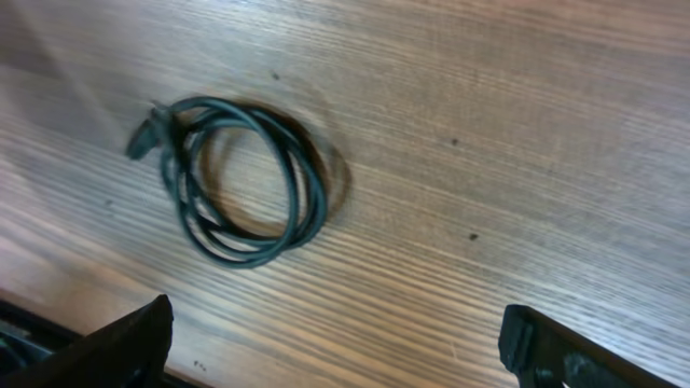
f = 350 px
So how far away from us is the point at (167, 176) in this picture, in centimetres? 22.1 cm
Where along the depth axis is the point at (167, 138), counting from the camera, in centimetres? 20.9 cm
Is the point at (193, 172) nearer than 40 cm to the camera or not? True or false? true
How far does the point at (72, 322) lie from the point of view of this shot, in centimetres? 35.9 cm
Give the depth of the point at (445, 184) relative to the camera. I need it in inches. 7.3 in
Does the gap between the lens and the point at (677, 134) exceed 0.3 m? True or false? false
